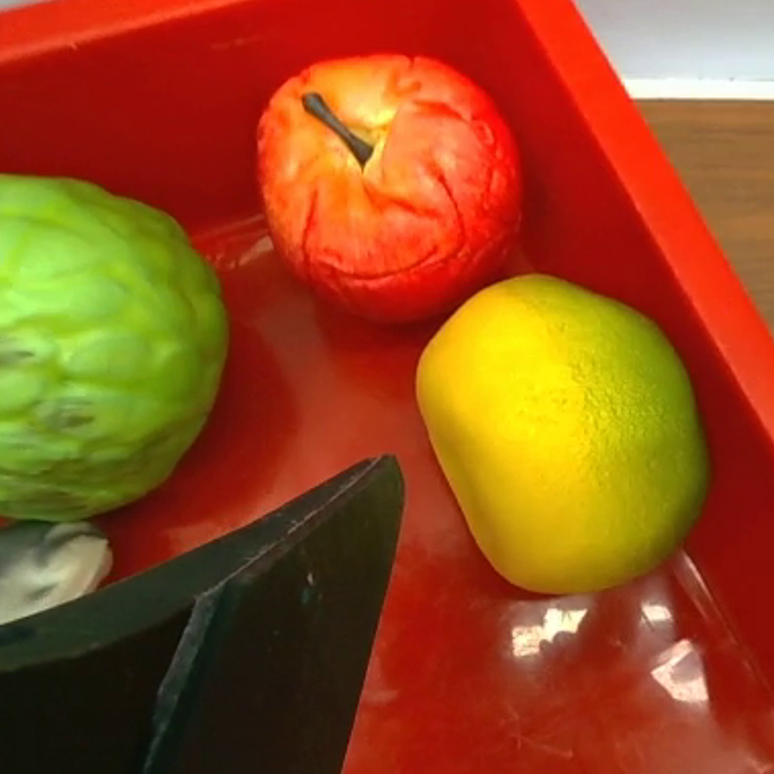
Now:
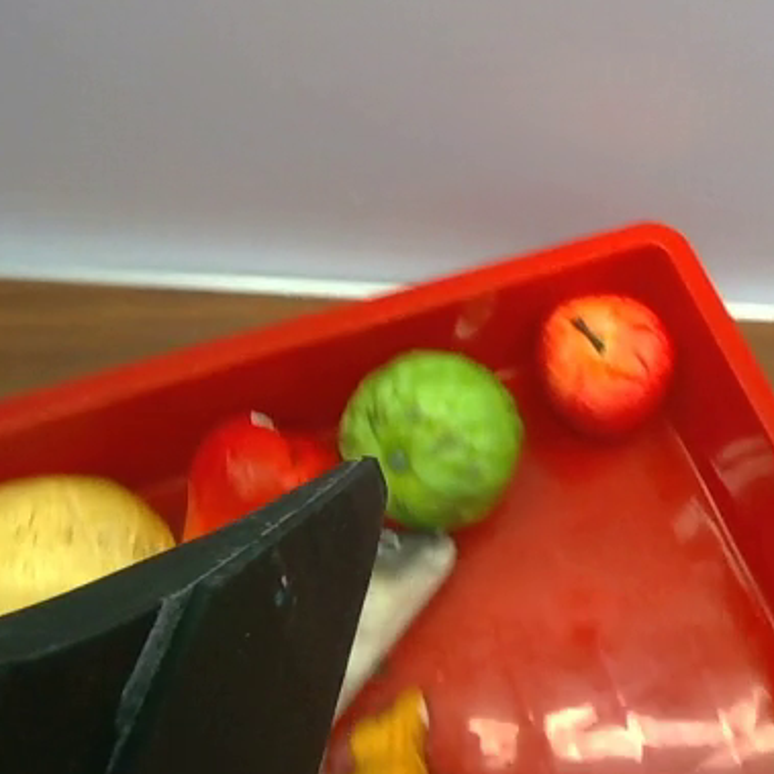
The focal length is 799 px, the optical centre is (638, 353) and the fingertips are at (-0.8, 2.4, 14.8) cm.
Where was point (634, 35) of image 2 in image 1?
out of view
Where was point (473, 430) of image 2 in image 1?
[62, 331]
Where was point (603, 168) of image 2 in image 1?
out of view
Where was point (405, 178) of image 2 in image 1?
out of view
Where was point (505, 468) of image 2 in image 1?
[169, 395]
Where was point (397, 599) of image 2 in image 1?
out of view
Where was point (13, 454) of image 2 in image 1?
out of view
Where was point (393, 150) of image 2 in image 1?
out of view
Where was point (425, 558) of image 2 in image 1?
[17, 582]
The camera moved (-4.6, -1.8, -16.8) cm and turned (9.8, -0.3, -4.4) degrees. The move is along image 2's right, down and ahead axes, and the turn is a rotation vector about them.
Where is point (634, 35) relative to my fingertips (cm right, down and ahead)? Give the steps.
Match in image 1: out of view, so can't triangulate
Estimated depth ≈ 30.8 cm
Right of the camera = (x - centre x) × depth / focal length = (634 - 638) × 30.8 / 799 = -0.2 cm
Down from the camera = (y - centre y) × depth / focal length = (35 - 353) × 30.8 / 799 = -12.3 cm
From the fingertips = (right, down, depth) - fingertips = (-0.2, -12.3, 30.8) - (-0.8, 2.4, 14.8) = (0.6, -14.7, 16.0) cm
If I closed now, would that point be between the fingertips? no
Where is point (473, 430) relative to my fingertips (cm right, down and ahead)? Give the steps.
Match in image 1: (62, 331)
Lens distortion: small
Without the rotation = (62, 331) rotated by (-9.8, 0.3, 4.4) degrees = (63, 424)
Shift in x = 63 - 473 = -410 px
Pixels from centre = 63 - 638 = -575 px
Depth = (focal length × move right - pixels from centre × move ahead) / shift = (799 × (-4.6) - (-575) × (-16.8)) / (-410) = (-3675.4 - 9660) / (-410) = -13335.4 / (-410) = 32.5 cm
Right of the camera = (x - centre x) × depth / focal length = (473 - 638) × 32.5 / 799 = -6.7 cm
Down from the camera = (y - centre y) × depth / focal length = (430 - 353) × 32.5 / 799 = 3.1 cm
From the fingertips = (right, down, depth) - fingertips = (-6.7, 3.1, 32.5) - (-0.8, 2.4, 14.8) = (-5.9, 0.7, 17.7) cm
If I closed now, would that point be between the fingertips? no
